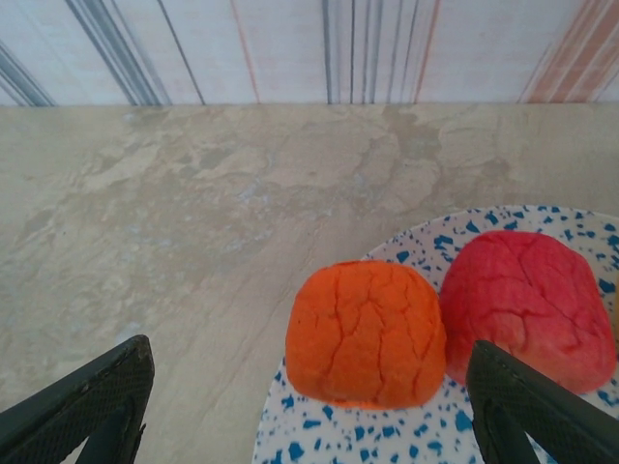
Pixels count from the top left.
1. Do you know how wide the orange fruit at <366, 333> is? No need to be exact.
Probably around 6 centimetres.
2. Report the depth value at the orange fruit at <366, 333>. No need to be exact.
About 13 centimetres from the camera.
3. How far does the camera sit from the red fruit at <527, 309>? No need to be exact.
The depth is 12 centimetres.
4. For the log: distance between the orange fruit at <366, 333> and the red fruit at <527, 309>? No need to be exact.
The distance is about 5 centimetres.
